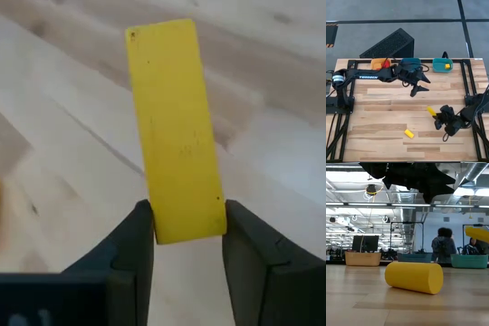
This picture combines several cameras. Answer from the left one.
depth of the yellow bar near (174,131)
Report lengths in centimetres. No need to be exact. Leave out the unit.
10
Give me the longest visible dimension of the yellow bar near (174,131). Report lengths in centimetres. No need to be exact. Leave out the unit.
8
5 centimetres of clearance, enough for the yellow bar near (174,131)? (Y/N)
Y
